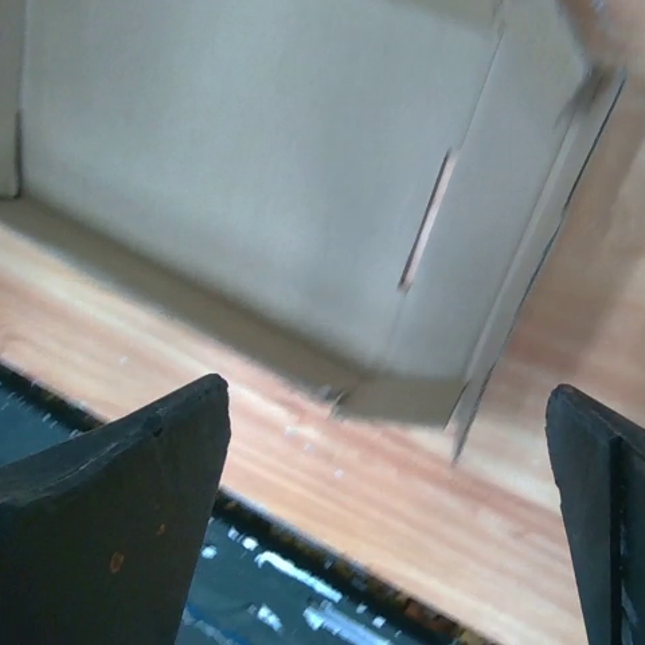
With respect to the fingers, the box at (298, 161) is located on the left.
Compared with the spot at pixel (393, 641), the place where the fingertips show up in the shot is higher.
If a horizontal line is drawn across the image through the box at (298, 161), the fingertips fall below it.
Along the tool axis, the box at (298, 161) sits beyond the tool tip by 9.9 centimetres.
